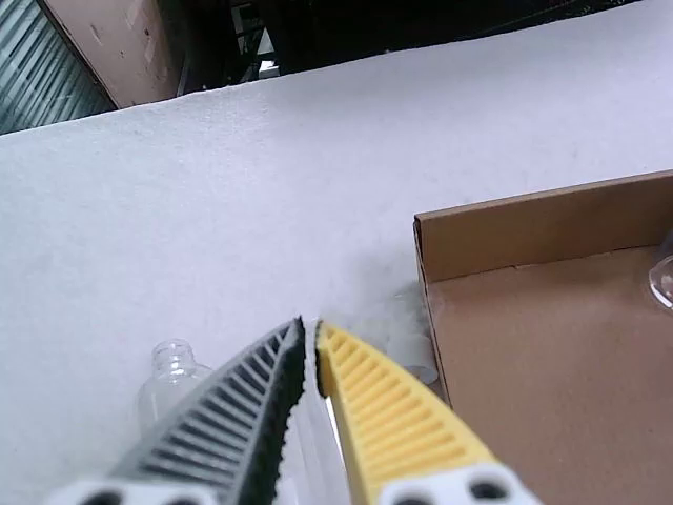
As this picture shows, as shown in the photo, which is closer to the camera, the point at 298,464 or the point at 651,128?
the point at 298,464

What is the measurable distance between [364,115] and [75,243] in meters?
0.241

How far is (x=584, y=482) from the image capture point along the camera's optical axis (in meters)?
0.204

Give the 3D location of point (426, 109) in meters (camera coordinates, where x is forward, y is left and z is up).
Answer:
(0.380, -0.078, 0.111)

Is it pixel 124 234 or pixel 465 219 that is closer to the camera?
pixel 465 219

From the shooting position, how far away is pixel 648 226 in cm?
24.8

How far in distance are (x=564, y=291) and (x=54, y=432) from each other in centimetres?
27.9

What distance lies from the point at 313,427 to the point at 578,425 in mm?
122

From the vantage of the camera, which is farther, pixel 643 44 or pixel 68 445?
pixel 643 44

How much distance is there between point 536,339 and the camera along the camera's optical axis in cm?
24.2

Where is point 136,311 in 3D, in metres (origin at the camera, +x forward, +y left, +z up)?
(0.303, 0.121, -0.039)

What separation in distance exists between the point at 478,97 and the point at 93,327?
0.326 m

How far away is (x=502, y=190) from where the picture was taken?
1.041ft

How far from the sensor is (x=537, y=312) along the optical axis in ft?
0.817

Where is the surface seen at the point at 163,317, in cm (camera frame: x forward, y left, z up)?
(29.5, 10.2, -4.2)

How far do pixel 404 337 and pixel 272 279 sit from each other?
0.096 meters

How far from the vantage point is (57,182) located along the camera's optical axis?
0.393 m

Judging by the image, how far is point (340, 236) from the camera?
31.6 cm

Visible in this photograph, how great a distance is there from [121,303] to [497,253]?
0.233 m

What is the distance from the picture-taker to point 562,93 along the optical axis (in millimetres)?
369

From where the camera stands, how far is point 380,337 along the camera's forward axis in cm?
25.6
